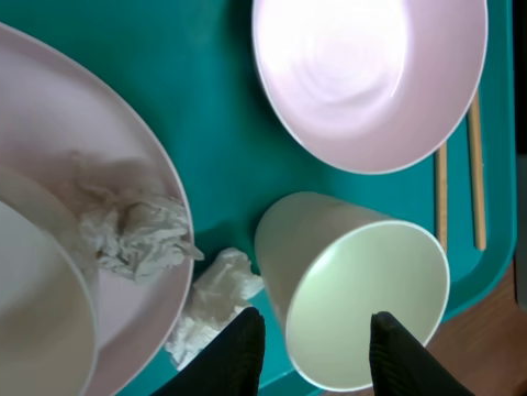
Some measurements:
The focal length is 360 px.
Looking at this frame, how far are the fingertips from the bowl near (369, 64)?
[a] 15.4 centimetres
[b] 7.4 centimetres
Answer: a
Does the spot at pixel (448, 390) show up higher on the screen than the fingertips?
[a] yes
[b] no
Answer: b
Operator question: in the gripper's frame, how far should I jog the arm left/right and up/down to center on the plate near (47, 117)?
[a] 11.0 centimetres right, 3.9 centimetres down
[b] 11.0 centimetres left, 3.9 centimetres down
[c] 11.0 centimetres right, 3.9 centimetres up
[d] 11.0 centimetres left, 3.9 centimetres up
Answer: d
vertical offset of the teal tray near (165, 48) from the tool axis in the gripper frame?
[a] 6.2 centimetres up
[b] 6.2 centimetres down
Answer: a
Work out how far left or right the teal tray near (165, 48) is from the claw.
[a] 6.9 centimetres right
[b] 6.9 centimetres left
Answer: b
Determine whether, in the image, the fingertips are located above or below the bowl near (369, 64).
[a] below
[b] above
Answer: a
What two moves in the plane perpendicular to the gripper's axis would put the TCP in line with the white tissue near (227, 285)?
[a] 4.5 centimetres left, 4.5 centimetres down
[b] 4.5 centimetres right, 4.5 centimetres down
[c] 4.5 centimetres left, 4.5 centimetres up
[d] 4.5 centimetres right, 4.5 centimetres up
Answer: a
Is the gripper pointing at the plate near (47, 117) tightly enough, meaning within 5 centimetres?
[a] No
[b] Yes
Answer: a
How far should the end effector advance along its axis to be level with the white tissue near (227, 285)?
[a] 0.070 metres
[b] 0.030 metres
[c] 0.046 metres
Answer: a
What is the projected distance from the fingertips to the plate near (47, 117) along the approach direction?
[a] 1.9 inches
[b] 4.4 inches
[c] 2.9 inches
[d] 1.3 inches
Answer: c
